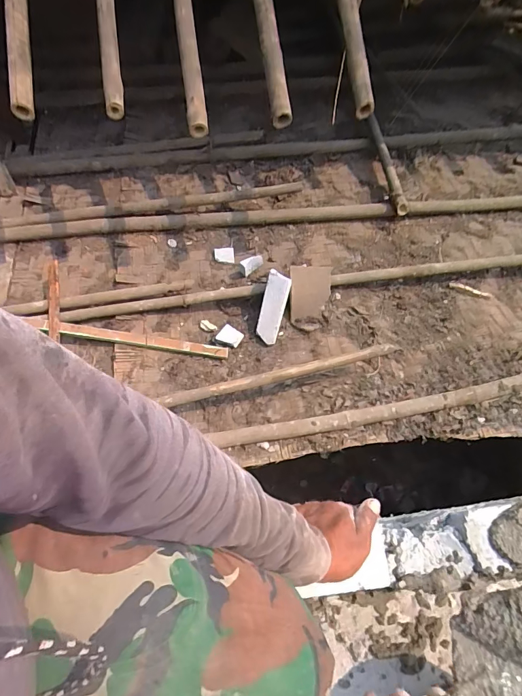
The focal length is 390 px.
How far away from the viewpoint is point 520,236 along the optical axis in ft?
5.520

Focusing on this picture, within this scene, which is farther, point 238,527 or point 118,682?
point 238,527

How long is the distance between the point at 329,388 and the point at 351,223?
748mm

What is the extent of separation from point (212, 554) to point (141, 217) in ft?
4.826

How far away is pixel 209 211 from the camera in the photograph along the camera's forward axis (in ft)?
5.328

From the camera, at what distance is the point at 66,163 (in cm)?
174.3

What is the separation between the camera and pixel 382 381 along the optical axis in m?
1.338

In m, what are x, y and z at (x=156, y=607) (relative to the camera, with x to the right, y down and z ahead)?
(-0.079, 0.198, 0.299)

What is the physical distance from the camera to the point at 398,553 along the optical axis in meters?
0.503

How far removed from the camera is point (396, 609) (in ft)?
2.178

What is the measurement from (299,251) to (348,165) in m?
0.563

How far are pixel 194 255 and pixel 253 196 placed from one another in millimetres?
340

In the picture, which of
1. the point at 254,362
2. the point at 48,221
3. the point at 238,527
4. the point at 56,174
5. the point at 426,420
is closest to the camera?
the point at 238,527

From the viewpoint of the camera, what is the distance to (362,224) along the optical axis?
1.666m

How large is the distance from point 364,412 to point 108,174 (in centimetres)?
146.1

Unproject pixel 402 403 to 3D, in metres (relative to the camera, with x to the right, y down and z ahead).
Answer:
(0.450, 0.177, 1.257)

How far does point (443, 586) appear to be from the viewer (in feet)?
1.580

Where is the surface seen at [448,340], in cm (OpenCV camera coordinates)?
(68.0, -2.6, 143.0)

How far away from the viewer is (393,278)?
1.521m

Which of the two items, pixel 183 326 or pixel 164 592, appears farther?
pixel 183 326

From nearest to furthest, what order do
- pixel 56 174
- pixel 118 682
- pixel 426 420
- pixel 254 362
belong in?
pixel 118 682 < pixel 426 420 < pixel 254 362 < pixel 56 174

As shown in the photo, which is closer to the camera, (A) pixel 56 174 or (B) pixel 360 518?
(B) pixel 360 518

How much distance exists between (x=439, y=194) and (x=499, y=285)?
49.2 cm
